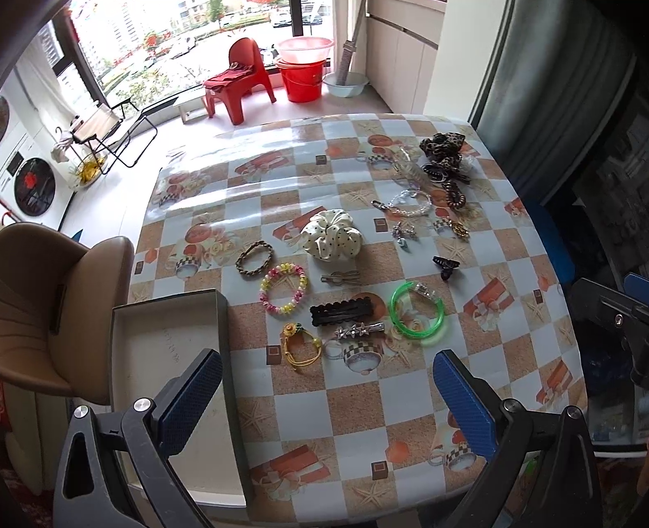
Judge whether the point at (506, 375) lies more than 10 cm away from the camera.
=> yes
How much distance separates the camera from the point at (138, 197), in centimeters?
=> 125.5 cm
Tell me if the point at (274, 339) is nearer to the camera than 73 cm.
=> yes
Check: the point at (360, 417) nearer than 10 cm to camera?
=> no
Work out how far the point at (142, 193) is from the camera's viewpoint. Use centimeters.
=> 126.6 cm
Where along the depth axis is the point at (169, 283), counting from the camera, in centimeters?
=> 36.2 cm
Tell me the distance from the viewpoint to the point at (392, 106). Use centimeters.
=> 130.4 cm
